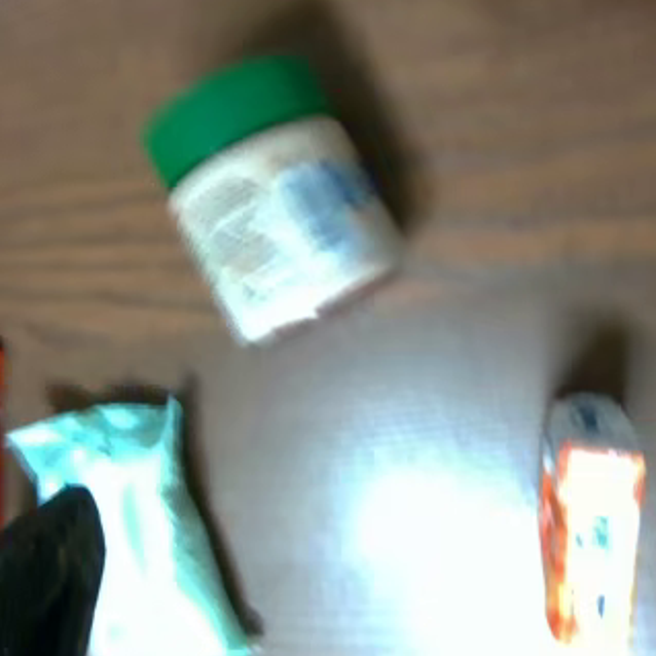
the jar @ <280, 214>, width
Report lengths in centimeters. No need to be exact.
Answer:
around 6 cm
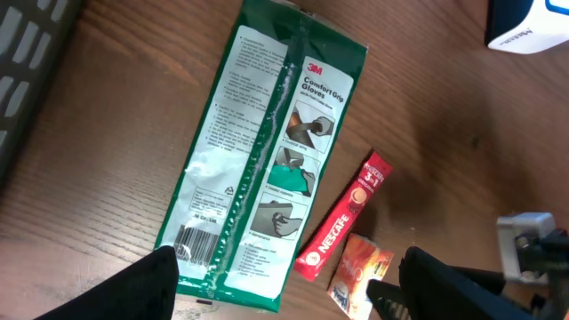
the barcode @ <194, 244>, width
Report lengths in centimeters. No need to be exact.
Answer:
around 4 cm
